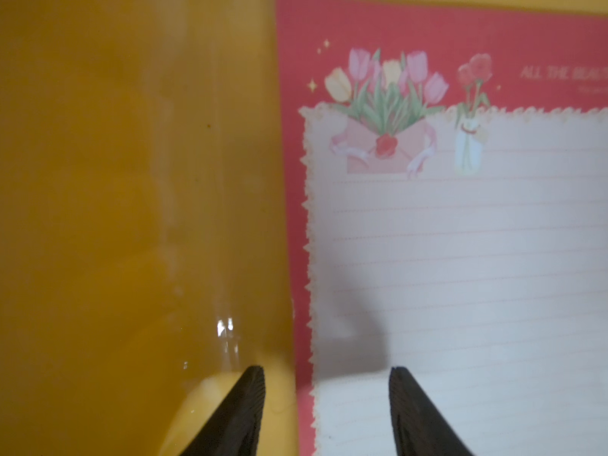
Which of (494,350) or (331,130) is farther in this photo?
(494,350)

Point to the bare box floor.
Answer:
(73, 198)

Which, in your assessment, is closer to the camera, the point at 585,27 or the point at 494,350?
the point at 585,27

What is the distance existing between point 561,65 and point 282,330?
0.128m

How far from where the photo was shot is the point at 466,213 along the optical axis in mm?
89

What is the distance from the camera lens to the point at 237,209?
0.277ft

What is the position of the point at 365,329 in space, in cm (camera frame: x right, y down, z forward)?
(2.5, 3.9, 10.1)

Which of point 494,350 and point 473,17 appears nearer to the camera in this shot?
point 473,17

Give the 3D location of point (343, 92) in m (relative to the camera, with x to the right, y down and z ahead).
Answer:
(0.013, -0.040, 0.081)

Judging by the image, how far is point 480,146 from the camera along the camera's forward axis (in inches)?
3.30

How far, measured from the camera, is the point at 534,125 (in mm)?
83

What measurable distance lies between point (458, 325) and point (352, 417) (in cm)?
5.9

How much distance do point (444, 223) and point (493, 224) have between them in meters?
0.019

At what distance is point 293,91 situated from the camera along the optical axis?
0.268ft

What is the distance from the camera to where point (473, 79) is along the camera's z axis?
80 millimetres

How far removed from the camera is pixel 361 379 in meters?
0.106

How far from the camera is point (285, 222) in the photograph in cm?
8.5

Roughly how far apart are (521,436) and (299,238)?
5.49 inches
